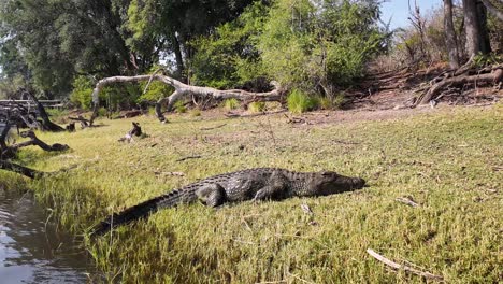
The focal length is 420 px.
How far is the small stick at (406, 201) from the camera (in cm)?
407.0
